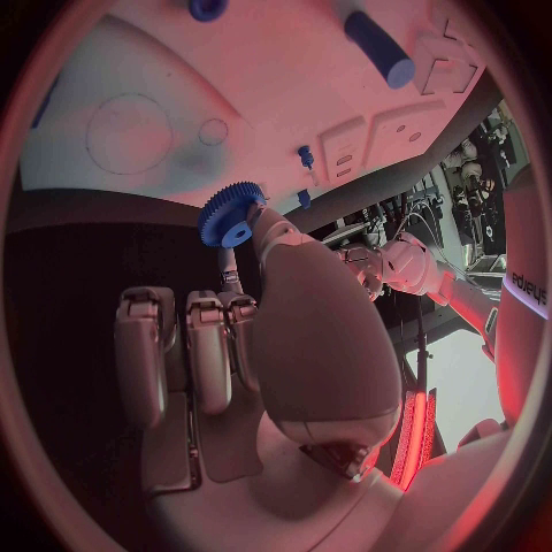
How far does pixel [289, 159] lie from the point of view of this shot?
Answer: 6.3 inches
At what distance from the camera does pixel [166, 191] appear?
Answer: 5.0 inches
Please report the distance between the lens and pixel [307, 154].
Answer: 5.7 inches
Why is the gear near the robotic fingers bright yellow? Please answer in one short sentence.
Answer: The gear is not yellow; it is blue.
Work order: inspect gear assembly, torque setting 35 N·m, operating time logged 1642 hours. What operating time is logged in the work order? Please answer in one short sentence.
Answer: The logged operating time is 1642 hours.
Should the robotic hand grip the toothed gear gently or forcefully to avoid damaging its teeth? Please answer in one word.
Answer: Gently
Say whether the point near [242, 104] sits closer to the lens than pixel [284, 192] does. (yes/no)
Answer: Yes
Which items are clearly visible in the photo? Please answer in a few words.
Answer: Robotic hand, toothed gear, cylindrical peg, pale panel, robotic arm
